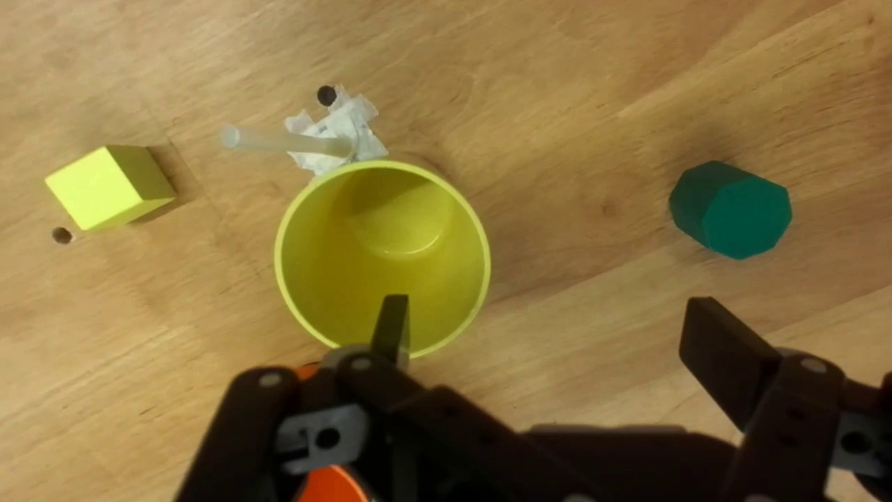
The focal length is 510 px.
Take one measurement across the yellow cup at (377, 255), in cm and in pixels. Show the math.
True size ≈ 7.7 cm
Edge pixels: (275, 242), (490, 271)
Size in pixels = sqrt((490 - 275)^2 + (271 - 242)^2) = 217 px
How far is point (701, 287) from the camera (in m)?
0.279
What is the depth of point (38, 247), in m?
0.270
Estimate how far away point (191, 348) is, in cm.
29.1
